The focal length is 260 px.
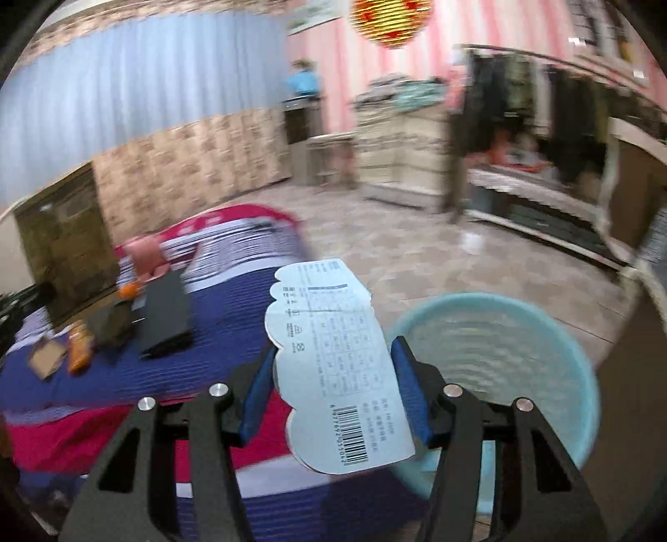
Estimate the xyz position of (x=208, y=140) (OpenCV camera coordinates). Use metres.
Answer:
(-1.285, -1.355, 2.131)

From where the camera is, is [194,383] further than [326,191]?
No

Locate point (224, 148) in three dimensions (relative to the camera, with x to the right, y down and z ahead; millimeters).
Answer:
(-1159, -1319, 2299)

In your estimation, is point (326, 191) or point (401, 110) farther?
point (326, 191)

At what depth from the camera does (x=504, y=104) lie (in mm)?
1062

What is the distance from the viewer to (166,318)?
25.1 centimetres

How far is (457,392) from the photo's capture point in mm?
70

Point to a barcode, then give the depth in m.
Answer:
(351,435), 0.084 m

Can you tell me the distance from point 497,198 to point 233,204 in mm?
2379

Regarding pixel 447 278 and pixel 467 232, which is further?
pixel 467 232

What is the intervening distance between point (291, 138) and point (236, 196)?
2.955ft

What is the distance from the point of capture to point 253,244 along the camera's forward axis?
39.2 cm

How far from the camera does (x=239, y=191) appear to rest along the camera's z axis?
264.3 centimetres

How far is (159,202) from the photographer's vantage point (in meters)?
1.992

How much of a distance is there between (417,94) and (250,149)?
1.875 m

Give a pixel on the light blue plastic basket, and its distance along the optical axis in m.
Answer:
(521,359), 0.263 m

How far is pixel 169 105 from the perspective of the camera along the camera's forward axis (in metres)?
1.652

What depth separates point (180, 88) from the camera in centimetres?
164.2

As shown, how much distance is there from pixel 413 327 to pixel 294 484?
191mm
